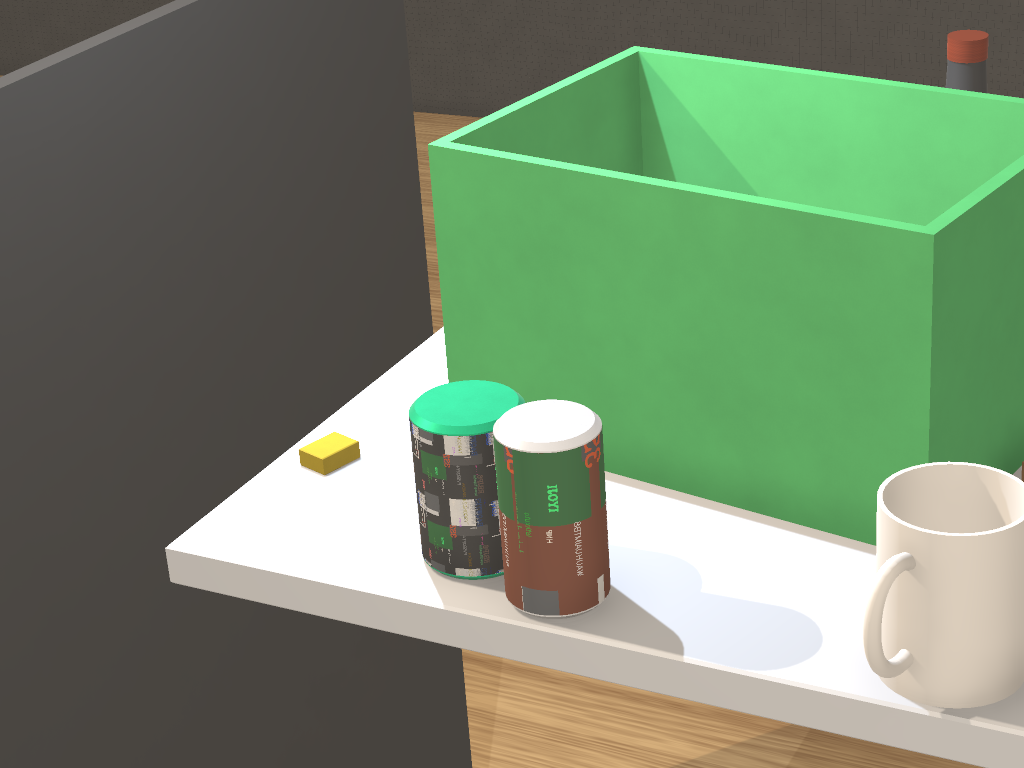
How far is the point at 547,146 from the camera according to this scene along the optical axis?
1507 mm

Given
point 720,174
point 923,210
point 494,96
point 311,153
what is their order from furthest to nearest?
point 494,96 → point 311,153 → point 720,174 → point 923,210

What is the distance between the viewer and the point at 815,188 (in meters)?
1.53

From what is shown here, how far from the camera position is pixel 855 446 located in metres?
1.29

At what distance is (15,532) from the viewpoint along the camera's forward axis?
162.9cm

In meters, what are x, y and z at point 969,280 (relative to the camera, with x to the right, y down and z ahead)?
(0.281, -0.064, 1.254)

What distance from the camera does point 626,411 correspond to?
139.4 centimetres

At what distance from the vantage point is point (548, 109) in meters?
1.50

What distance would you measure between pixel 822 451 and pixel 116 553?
70.7 centimetres

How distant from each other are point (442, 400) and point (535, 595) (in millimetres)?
140

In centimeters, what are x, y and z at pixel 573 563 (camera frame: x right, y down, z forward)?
(3.7, 10.9, 123.6)

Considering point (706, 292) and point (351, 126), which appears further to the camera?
point (351, 126)

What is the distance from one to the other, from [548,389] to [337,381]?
642 millimetres

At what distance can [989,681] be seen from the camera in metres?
1.14

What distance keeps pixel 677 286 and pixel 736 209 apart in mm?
76

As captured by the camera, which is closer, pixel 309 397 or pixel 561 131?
pixel 561 131

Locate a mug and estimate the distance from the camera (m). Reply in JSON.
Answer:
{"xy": [948, 585], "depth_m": 1.110}

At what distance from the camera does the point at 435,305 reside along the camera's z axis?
13.217 feet

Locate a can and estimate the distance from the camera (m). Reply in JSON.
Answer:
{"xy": [552, 508], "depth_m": 1.217}
